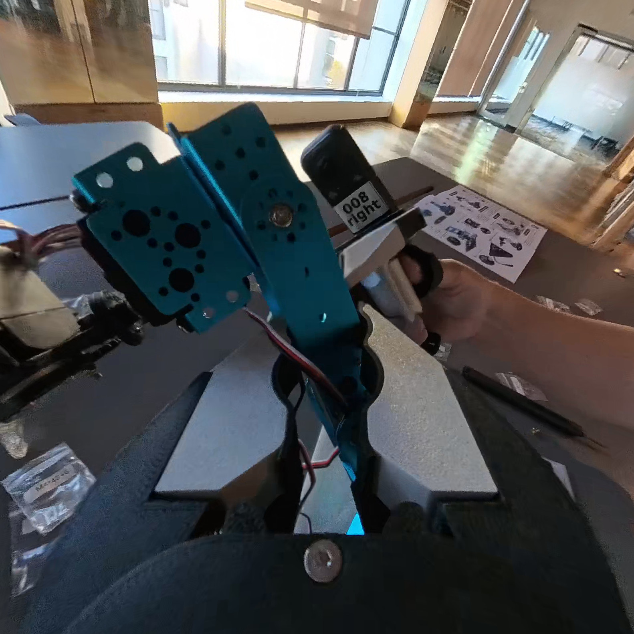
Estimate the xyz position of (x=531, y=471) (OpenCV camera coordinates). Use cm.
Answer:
(4.5, 3.2, 6.3)

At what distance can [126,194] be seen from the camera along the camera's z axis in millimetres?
95

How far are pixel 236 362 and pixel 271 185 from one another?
5.4 centimetres

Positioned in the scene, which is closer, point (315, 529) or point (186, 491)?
point (186, 491)

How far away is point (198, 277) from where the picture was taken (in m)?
0.105

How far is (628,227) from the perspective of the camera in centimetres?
378.2

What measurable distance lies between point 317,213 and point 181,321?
0.185 feet

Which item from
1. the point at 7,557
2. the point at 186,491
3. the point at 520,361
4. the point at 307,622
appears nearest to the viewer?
the point at 307,622

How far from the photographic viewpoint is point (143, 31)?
2386 millimetres

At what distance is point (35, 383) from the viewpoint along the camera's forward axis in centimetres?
9.7

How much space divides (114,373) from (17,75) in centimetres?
275.2

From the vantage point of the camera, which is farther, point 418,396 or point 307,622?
point 418,396

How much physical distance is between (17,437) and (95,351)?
0.233 meters

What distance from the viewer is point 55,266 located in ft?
1.303

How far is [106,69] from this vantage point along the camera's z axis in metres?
2.355

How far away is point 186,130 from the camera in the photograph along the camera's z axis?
339.0cm

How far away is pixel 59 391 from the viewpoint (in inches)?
11.62

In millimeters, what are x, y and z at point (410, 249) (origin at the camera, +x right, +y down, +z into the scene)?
(71, -50, 242)

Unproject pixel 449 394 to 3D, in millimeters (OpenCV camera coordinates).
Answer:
(36, 21, 83)

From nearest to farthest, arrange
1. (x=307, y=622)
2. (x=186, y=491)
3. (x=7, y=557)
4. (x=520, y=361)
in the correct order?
(x=307, y=622), (x=186, y=491), (x=7, y=557), (x=520, y=361)

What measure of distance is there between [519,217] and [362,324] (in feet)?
3.339

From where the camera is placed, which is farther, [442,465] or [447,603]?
[442,465]

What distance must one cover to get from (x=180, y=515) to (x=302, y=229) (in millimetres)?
81
